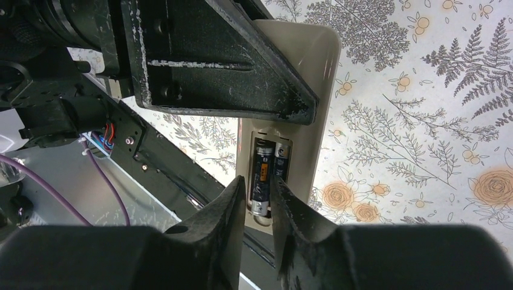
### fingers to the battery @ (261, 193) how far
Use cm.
From the end effector fingertips to the battery @ (261, 193) it is 1.1 centimetres.

